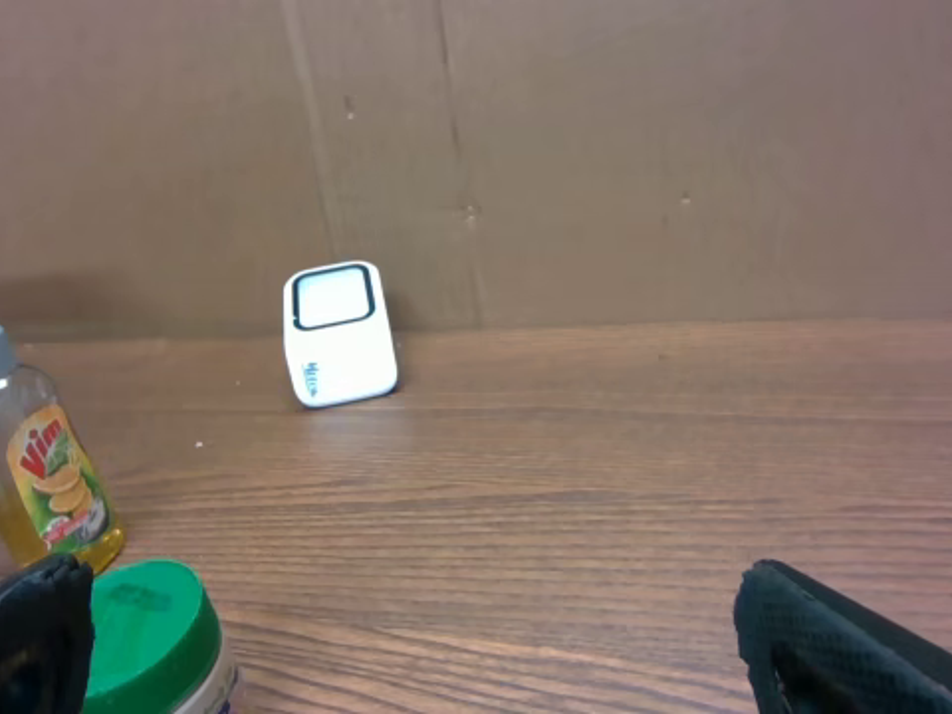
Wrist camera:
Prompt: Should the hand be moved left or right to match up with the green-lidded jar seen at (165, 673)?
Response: left

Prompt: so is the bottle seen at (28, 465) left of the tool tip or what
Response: Yes

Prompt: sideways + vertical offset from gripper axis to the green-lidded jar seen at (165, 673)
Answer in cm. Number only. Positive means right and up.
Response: [-9, -13]

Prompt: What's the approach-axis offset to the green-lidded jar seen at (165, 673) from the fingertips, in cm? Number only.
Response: 9

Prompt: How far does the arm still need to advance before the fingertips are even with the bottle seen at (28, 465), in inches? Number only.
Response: 9

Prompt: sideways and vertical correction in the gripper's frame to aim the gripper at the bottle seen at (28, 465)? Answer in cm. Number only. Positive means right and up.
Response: [-23, -14]

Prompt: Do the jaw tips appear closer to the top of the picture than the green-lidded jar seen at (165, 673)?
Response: Yes

